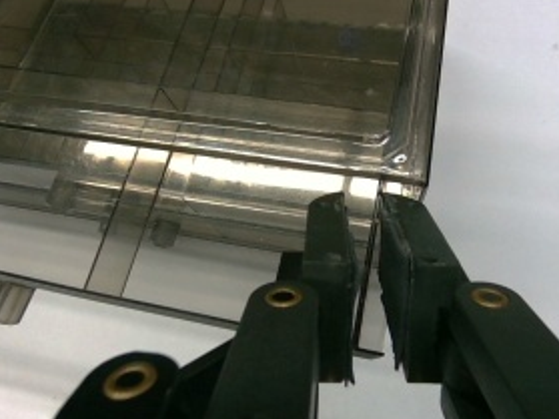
The estimated depth of point 343,159 from the camera is 10 cm.
In this image, the depth of point 165,339 is roughly 21 cm.
Along the camera's viewing axis, point 337,281 is 8 cm out.
From where the picture was taken, point 227,145 is about 9 cm away.
The distance between the camera and point 553,127 comes out to 20 cm.
